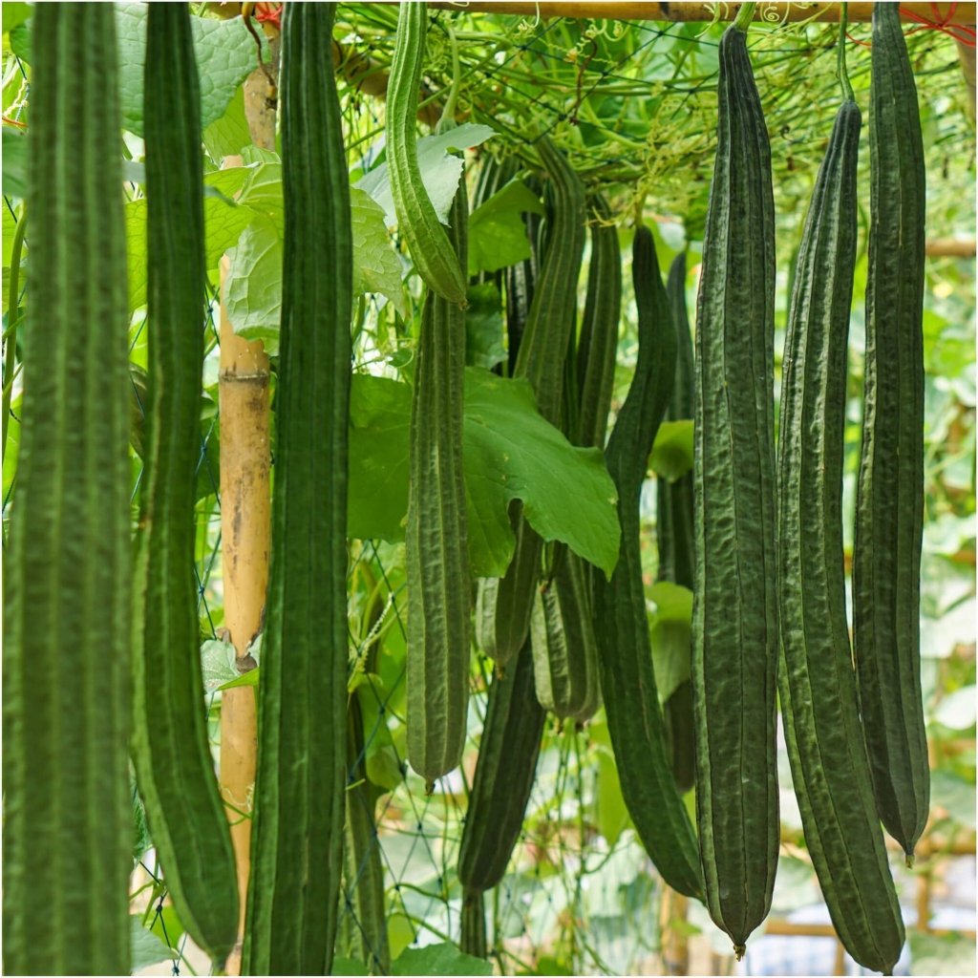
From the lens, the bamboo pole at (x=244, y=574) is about 1.273 m away.
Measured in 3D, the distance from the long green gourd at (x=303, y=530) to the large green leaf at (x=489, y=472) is 0.303 m.
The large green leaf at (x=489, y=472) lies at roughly 1.240 m from the camera.
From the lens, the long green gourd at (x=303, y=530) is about 0.958 m away.
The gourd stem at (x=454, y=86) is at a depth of 1.210 m.
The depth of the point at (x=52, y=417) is 0.828 m.
